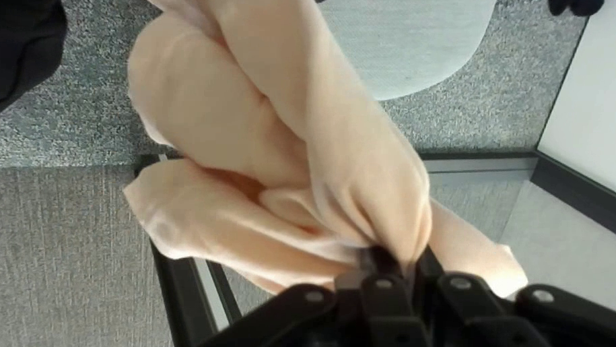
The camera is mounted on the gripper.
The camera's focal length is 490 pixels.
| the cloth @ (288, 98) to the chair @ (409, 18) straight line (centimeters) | 74.8 |
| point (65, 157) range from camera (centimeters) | 131.8 |
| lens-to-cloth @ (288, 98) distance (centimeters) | 15.7 |
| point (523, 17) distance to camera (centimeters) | 166.8 |
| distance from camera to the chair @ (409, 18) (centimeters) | 84.4 |
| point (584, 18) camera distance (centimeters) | 176.8 |
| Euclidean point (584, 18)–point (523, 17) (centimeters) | 27.7 |
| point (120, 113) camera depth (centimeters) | 132.1 |
